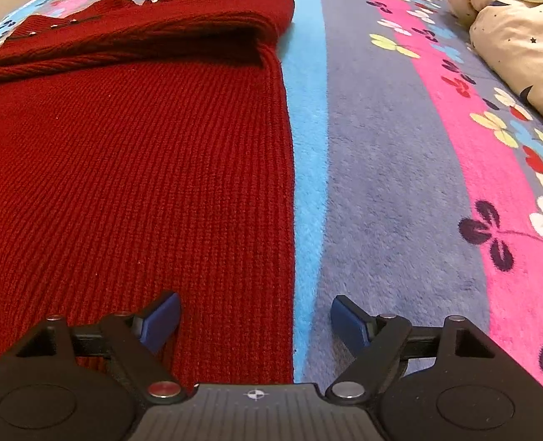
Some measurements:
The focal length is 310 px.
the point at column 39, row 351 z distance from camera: 6.8 cm
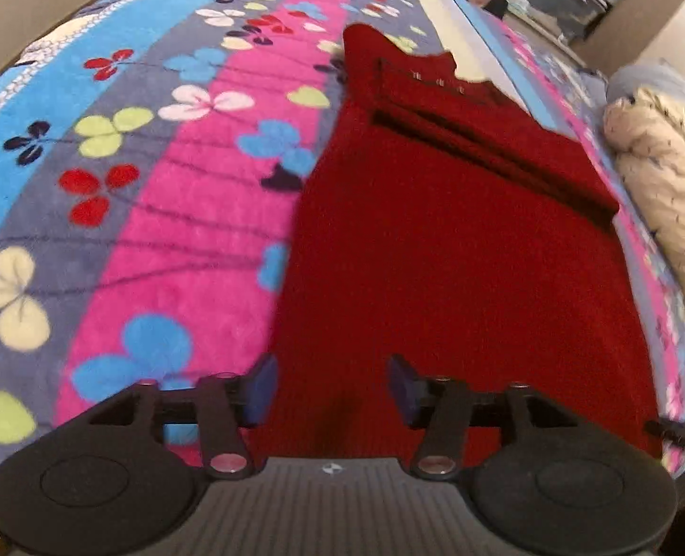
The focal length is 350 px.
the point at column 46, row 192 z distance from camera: 18.2 cm
